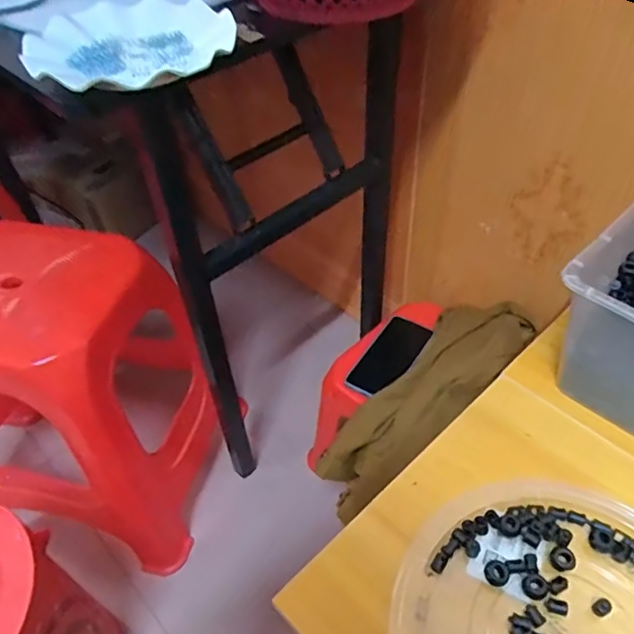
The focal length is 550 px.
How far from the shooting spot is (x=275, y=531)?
98.9 centimetres

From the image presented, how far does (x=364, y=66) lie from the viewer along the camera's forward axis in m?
0.742

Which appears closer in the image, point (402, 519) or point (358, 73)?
point (402, 519)

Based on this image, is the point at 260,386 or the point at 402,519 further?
the point at 260,386

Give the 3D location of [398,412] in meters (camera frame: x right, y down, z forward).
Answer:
(0.107, 0.126, 0.718)

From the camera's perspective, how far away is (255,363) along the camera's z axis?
1269 mm

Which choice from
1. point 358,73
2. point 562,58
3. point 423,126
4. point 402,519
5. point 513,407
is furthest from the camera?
point 423,126

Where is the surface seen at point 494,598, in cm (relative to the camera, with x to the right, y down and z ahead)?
(12.9, 20.4, 39.4)

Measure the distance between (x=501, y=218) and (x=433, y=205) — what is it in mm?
133

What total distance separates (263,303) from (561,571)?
2.911ft

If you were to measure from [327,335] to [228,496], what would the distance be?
0.397 metres

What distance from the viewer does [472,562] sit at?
413mm

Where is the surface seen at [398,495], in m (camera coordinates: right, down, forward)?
(0.068, 0.150, 0.457)

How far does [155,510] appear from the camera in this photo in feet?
2.848

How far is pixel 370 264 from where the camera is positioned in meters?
0.967

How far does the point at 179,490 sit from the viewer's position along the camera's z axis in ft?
2.897

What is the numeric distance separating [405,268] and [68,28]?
68.2 centimetres

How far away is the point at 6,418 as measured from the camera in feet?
3.398

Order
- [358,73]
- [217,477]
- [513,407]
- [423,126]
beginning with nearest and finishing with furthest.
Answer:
1. [513,407]
2. [358,73]
3. [423,126]
4. [217,477]

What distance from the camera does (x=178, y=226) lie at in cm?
69.5

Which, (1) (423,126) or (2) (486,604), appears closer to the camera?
(2) (486,604)

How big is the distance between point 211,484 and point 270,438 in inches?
5.50

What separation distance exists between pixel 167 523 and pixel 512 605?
25.25 inches
